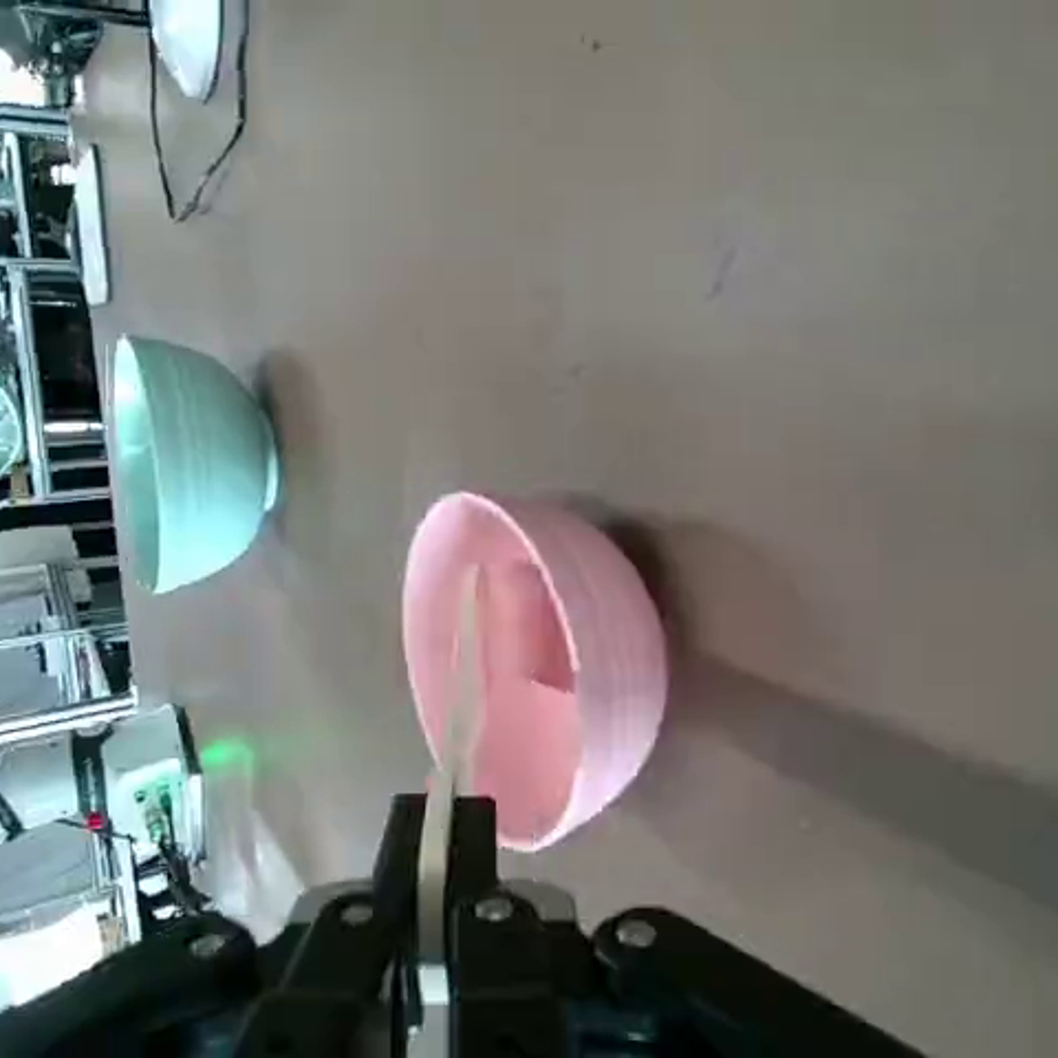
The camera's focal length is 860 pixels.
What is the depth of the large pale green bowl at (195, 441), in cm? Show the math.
Physical size ≈ 16.4 cm
Opposite edges: (179, 346), (212, 571)
Apparent size = √((212 - 179)² + (571 - 346)²) = 227 px
Distance = focal length × physical size / apparent size = 860 × 16.4 / 227 = 62.1 cm
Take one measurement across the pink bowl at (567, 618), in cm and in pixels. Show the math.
Physical size ≈ 10.9 cm
Opposite edges: (535, 503), (535, 847)
Apparent size = 847 - 503 = 344 px
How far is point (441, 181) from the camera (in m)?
0.387
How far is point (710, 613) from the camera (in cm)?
26.9
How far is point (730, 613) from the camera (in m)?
0.261
